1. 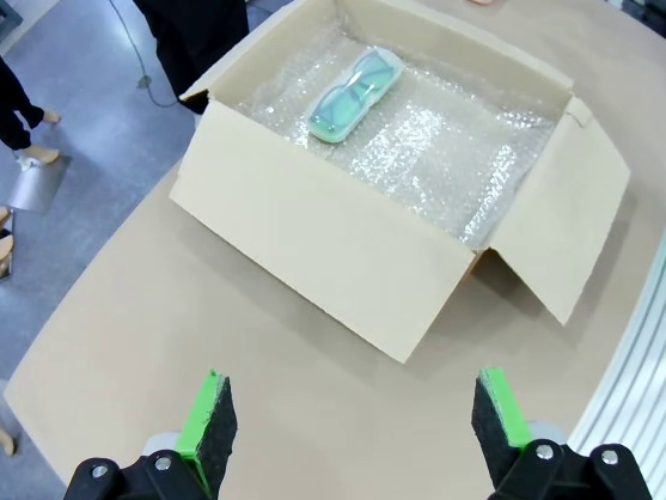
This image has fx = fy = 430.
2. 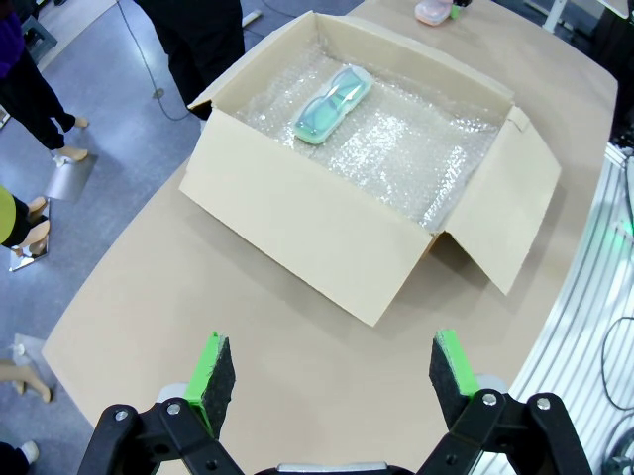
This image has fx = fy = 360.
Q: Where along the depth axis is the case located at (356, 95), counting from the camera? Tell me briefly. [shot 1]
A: 54.2 cm.
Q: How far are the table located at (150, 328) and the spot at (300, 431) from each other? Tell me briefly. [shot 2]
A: Looks like 25.2 cm.
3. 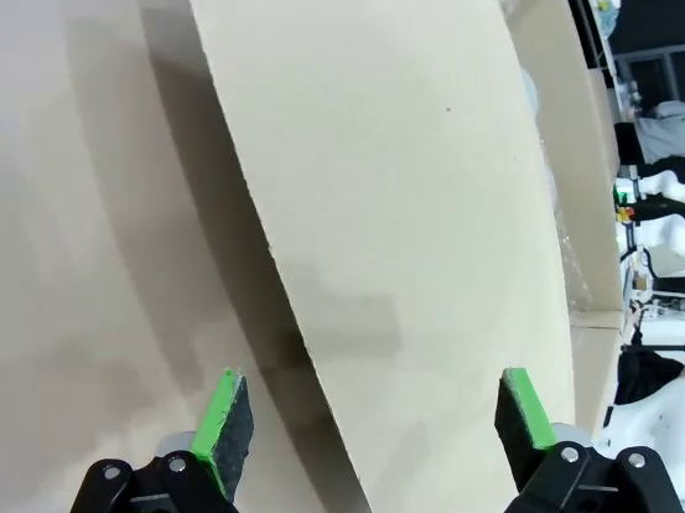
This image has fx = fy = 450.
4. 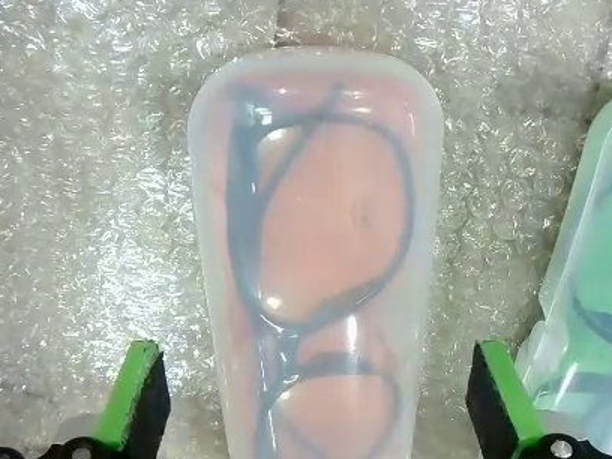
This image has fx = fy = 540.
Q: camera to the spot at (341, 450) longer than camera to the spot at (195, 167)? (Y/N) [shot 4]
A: Y.
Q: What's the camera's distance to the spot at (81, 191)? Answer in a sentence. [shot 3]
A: Its depth is about 13.1 cm.
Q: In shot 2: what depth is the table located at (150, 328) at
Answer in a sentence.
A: I'd say 46.3 cm.
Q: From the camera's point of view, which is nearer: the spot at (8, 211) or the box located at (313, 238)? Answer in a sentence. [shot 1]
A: The box located at (313, 238) is closer.
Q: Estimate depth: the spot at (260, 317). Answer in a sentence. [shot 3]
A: It's about 18.5 cm away.
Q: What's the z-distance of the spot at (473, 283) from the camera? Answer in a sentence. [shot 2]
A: I'd estimate 45.7 cm.
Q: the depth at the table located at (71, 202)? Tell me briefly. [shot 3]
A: Roughly 12.8 cm from the viewpoint.
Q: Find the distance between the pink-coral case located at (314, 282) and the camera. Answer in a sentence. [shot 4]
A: That's 15.4 cm.
